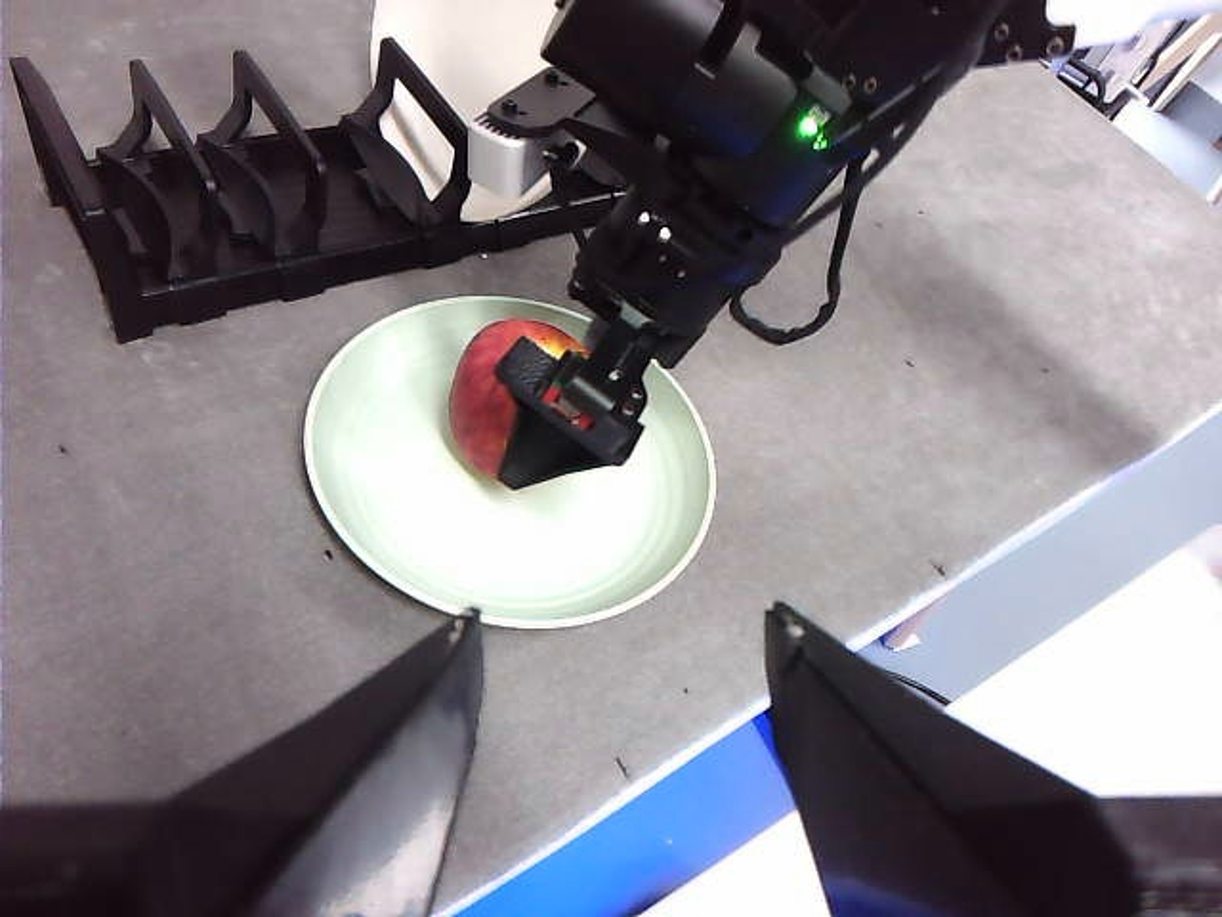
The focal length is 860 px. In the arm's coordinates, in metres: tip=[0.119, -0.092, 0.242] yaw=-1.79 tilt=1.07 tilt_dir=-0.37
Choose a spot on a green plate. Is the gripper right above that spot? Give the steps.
Green plate: at (411, 528)
Going straight down, the gripper lands: below the image
Error right in the image ~ -0.042 m
Error up in the image ~ 0.167 m
Image right, in the arm's axes = (cos(yaw), sin(yaw)) = (cos(-1.79), sin(-1.79)) = (-0.217, -0.976)
Image up, in the arm's axes = (-sin(yaw), cos(yaw)) = (0.976, -0.217)
Move = error right * image right + error up * image up = -0.042 * (-0.217, -0.976) + 0.167 * (0.976, -0.217) = (0.172, 0.005) m
New position = tip + move = (0.119, -0.092) + (0.172, 0.005) = (0.291, -0.087) m
Distance to move = sqrt(0.172**2 + 0.005**2) = 0.172 m
Lined up (within 0.02 m)? 0.172 >= 0.02, so no
